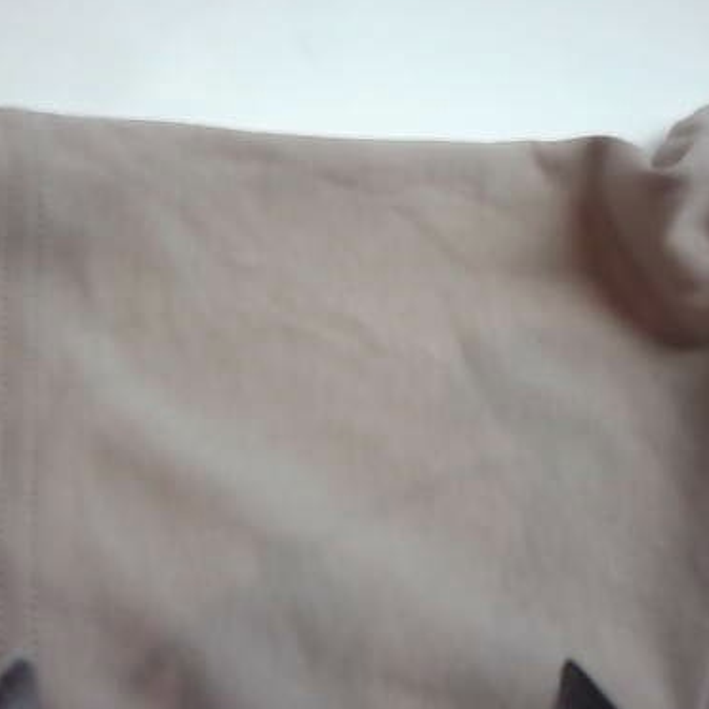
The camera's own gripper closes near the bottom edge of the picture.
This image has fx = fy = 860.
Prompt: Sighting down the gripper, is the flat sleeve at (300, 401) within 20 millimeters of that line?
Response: no

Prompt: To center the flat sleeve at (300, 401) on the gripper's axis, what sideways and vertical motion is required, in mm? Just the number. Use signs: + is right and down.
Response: [-9, 31]

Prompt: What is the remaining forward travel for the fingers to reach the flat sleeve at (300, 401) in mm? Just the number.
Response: 107

